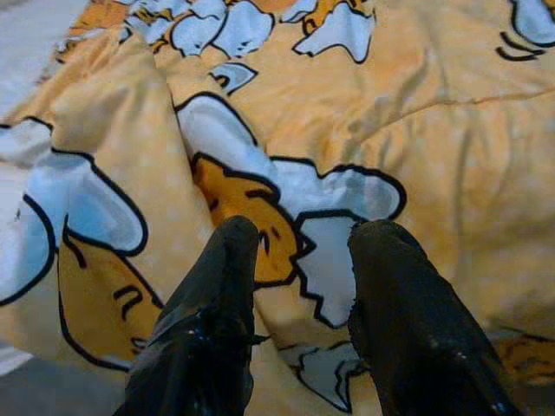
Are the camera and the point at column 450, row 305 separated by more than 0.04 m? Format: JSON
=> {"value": true}
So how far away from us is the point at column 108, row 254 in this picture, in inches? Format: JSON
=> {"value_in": 10.8}
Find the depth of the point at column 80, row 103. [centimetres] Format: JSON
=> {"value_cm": 29.2}
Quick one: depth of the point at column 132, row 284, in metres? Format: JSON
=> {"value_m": 0.274}
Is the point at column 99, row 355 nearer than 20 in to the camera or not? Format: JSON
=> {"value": true}
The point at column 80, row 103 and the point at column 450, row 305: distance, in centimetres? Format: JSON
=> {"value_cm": 31.9}
